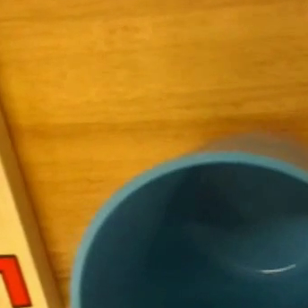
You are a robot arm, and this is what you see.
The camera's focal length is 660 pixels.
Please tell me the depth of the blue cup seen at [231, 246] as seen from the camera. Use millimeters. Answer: Estimated at 231 mm.
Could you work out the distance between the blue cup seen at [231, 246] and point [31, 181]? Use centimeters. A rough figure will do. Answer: I'd say 8 cm.
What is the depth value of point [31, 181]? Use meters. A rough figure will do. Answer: I'd estimate 0.25 m.
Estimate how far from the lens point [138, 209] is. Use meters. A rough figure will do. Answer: Close to 0.18 m.
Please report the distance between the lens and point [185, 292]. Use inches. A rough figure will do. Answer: I'd say 8 in.
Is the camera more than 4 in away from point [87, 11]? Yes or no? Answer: Yes
